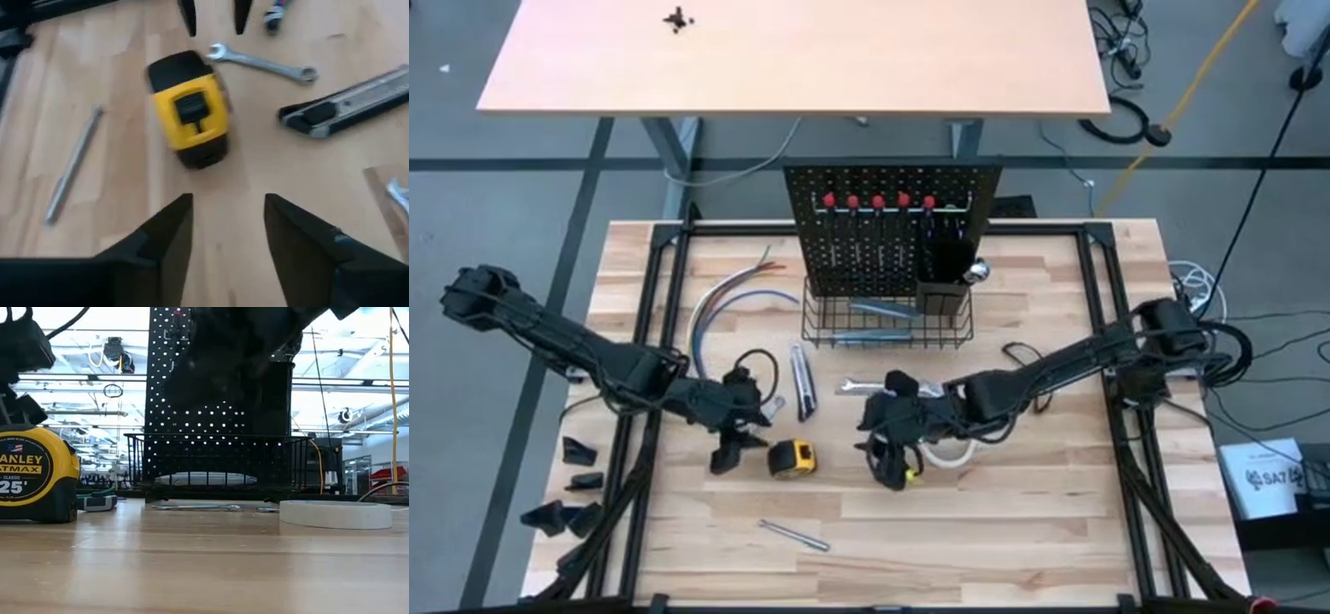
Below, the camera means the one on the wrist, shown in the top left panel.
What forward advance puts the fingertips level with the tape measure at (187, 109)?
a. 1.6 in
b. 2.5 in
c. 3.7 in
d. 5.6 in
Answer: c. 3.7 in
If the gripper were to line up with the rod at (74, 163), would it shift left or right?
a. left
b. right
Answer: a. left
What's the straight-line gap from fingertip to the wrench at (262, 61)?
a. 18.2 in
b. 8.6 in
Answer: b. 8.6 in
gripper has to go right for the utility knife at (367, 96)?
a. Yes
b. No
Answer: a. Yes
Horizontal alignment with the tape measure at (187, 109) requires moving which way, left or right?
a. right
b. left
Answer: b. left
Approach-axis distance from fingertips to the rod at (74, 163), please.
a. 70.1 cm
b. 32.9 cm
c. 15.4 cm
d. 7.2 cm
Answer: c. 15.4 cm
